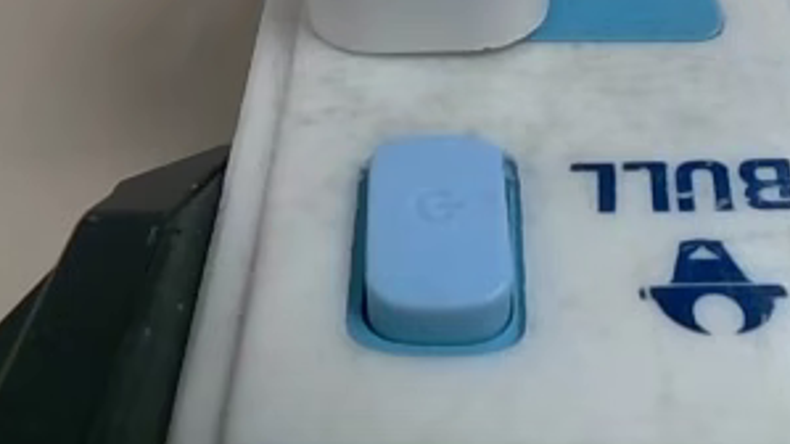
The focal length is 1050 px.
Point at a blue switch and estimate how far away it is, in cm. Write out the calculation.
Pixel: (437, 255)
Edge pixels: (363, 241), (516, 241)
Size in pixels = 516 - 363 = 153 px
Physical size ≈ 1.1 cm
Depth = focal length × physical size / size in pixels = 1050 × 1.1 / 153 = 7.5 cm
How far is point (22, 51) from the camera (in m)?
0.139
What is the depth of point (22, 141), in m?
0.127
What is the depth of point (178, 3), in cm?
14.7
